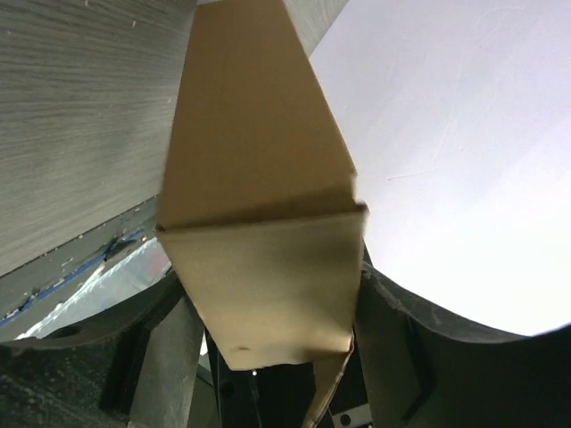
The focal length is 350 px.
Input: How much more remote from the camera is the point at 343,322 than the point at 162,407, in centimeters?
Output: 4.5
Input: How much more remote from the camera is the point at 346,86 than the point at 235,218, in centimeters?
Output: 66.1
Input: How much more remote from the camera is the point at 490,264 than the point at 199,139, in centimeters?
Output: 73.3
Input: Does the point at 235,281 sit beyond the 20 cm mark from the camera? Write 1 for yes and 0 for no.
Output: 0
